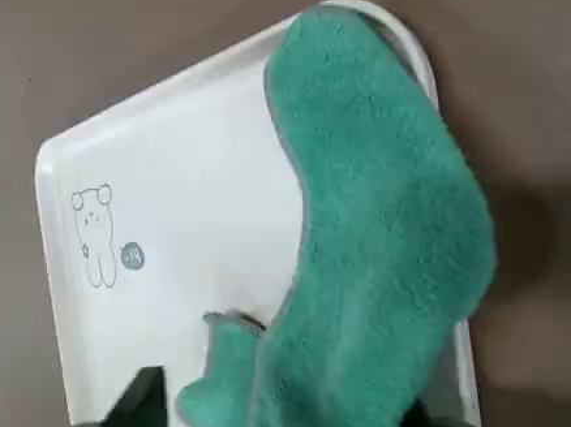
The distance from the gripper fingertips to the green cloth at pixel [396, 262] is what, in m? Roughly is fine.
0.06 m.

